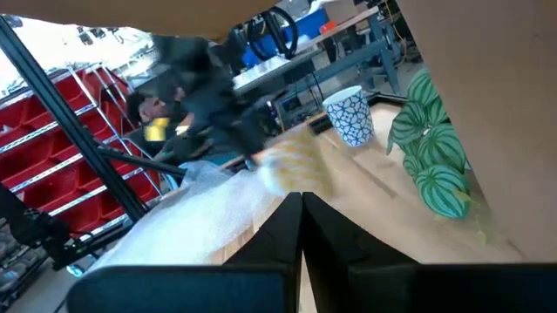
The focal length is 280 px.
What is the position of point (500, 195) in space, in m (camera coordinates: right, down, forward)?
(0.166, 0.029, 0.209)

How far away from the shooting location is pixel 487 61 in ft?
0.482

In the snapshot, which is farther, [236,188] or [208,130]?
[236,188]

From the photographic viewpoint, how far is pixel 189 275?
0.033 m

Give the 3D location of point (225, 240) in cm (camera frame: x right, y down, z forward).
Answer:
(-8.9, 14.0, 46.9)

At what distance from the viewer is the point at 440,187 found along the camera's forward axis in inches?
11.49

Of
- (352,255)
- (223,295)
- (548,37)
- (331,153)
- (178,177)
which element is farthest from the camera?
(178,177)

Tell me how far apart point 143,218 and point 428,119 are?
0.712m

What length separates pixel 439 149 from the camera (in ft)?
1.000

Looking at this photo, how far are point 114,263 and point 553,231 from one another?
0.678 m

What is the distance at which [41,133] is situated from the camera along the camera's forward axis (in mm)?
2044

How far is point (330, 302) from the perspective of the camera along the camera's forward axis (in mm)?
69

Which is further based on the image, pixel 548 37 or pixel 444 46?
pixel 444 46

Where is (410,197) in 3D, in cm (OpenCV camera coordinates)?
(16.6, 5.2, 35.5)

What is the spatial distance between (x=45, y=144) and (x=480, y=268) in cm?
270.3

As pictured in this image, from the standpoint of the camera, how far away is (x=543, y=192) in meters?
0.163

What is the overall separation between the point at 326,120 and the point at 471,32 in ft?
1.983

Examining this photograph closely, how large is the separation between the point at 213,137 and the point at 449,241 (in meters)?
0.304

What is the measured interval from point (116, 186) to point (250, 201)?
0.400m

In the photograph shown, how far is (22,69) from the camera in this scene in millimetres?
601

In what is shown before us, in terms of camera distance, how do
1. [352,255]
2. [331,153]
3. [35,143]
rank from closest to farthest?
[352,255] < [331,153] < [35,143]

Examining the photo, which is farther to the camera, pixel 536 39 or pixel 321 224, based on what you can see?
pixel 536 39

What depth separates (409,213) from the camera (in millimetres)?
331
